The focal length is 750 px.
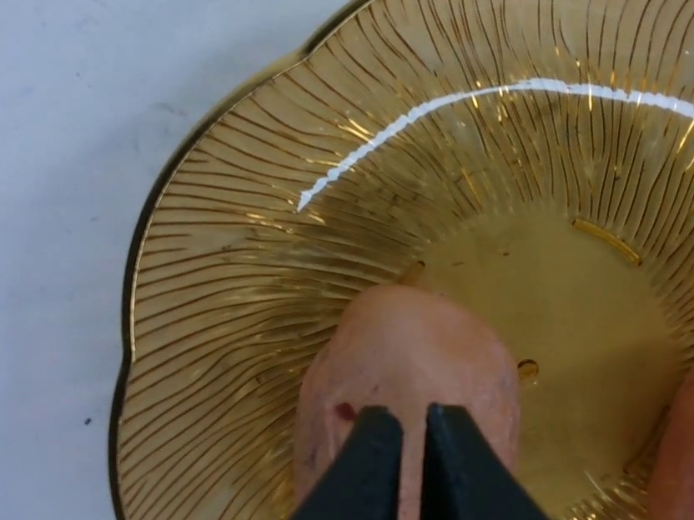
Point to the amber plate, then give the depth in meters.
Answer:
(527, 148), 0.227 meters

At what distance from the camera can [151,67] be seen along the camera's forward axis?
22.8 cm

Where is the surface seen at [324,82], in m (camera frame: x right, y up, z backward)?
(-0.006, 0.047, -0.202)

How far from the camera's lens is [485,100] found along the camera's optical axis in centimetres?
22.0

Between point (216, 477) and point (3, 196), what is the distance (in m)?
0.104

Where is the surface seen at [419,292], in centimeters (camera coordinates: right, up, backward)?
(1.9, -0.9, -19.7)

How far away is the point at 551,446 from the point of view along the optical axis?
0.246 metres

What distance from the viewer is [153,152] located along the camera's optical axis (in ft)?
0.757

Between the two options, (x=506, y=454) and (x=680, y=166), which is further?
(x=680, y=166)

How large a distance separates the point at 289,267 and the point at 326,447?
0.202 feet

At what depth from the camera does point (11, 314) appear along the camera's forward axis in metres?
0.236

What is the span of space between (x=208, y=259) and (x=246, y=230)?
13 millimetres

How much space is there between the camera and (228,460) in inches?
9.07

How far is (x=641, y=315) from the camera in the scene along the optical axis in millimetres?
240

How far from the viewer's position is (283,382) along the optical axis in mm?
234

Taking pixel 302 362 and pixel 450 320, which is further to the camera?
pixel 302 362
